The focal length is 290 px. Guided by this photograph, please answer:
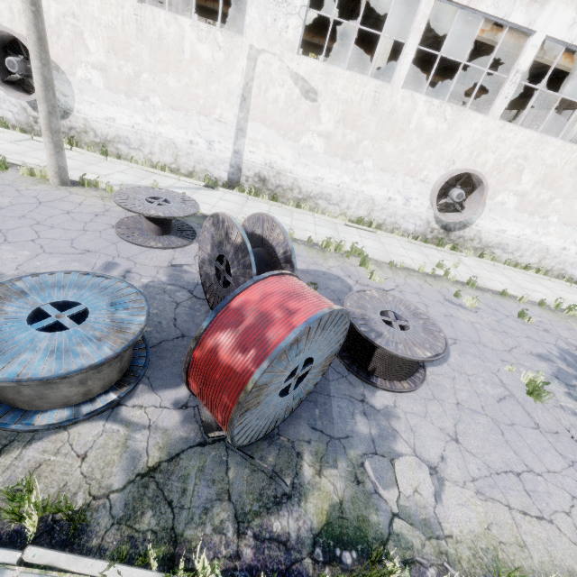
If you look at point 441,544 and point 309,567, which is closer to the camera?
point 309,567

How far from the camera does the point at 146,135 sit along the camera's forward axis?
12156mm

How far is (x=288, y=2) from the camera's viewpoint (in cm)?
980

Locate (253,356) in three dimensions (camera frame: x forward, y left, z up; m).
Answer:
(2.81, 0.34, -0.66)

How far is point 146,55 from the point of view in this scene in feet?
35.2

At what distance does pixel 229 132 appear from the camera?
11.9m

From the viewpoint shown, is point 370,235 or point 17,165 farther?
point 370,235

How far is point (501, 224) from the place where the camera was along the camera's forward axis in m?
13.5

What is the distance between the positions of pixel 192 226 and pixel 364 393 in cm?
675

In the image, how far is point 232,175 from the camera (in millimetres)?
12844

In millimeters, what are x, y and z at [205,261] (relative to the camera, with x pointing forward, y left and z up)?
(5730, 1656, 528)

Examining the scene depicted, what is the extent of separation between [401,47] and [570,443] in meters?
29.1

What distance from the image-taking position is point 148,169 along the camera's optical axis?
40.0ft

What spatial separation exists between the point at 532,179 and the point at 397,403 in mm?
13084

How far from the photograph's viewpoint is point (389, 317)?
605cm

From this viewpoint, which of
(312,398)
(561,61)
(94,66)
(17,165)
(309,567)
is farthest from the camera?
(561,61)

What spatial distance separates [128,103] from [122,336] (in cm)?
1208

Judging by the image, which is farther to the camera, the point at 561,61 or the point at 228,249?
the point at 561,61

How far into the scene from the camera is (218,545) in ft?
9.56

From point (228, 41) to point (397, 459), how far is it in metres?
13.5

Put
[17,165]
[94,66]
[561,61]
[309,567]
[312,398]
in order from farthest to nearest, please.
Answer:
[561,61] → [94,66] → [17,165] → [312,398] → [309,567]

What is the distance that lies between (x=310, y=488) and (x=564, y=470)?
14.9 ft

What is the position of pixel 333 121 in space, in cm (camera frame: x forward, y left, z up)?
(1158, -179, 671)
